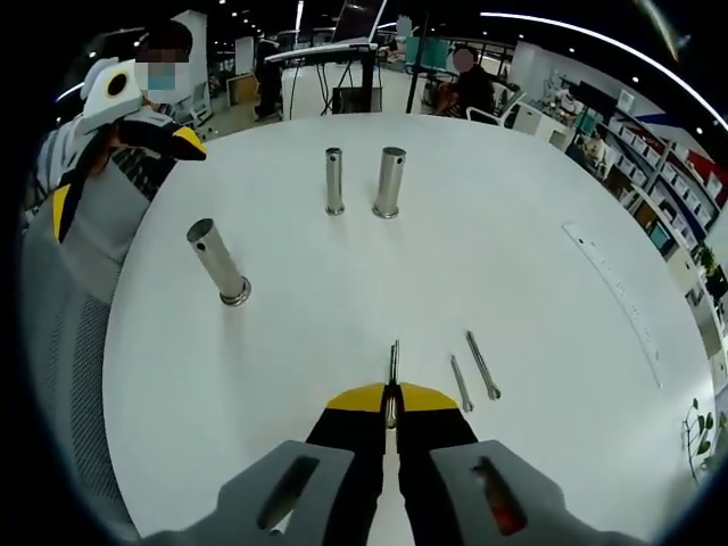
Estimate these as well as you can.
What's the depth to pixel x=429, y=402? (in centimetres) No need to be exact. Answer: About 9 cm
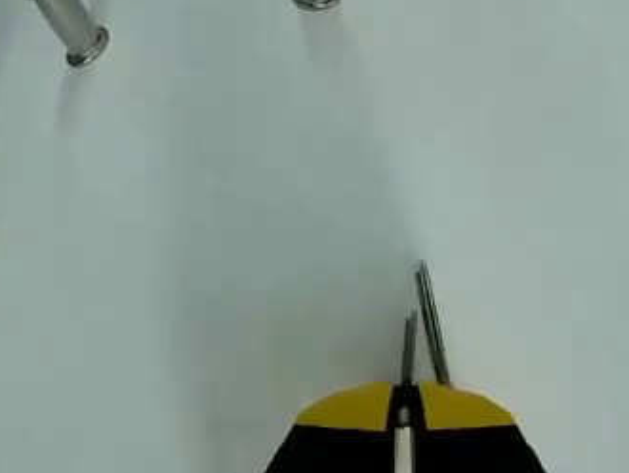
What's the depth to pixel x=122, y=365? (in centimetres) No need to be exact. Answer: About 13 cm
